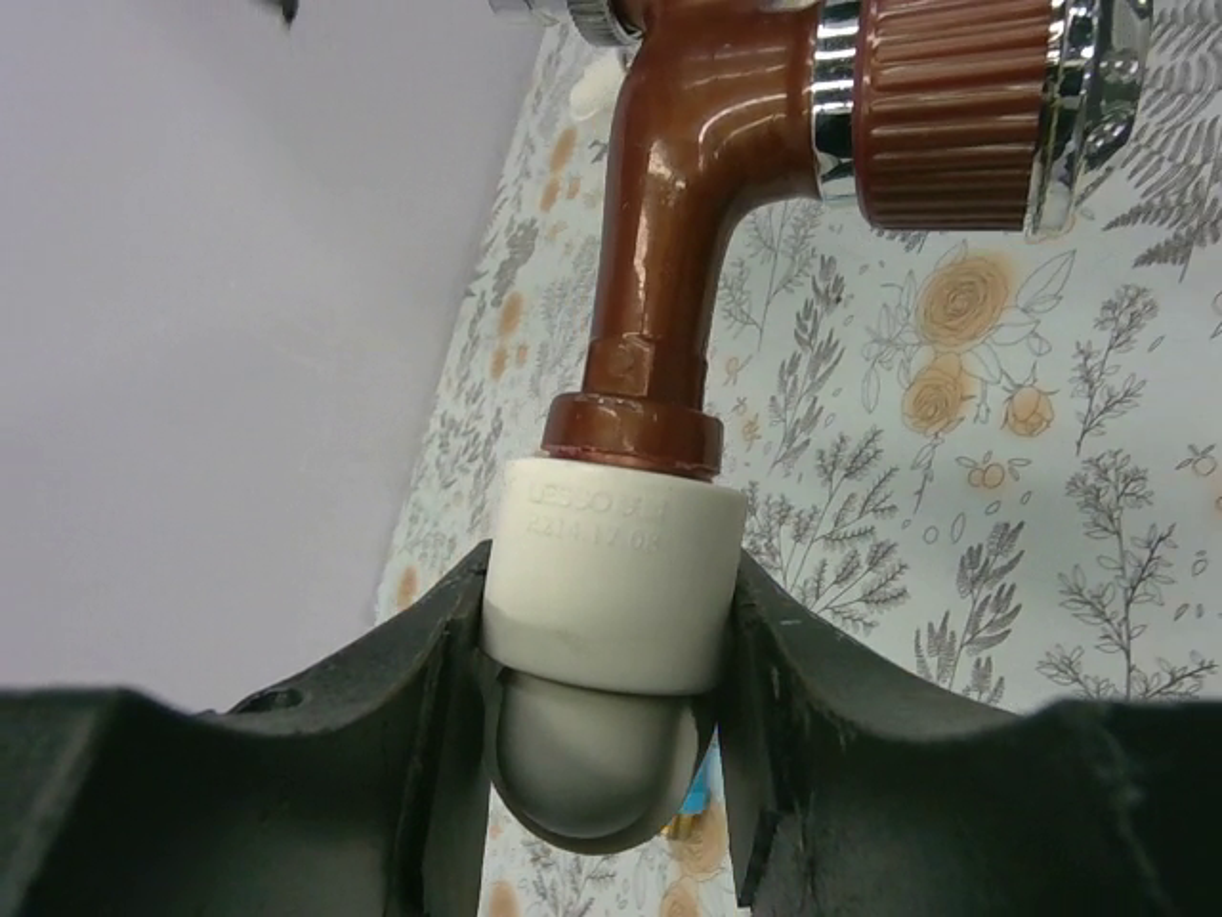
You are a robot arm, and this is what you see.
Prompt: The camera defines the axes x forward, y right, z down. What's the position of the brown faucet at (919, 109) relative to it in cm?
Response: (9.2, 3.7, -4.3)

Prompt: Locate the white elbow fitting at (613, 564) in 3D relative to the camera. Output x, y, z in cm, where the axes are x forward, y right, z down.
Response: (9.7, -0.1, 1.3)

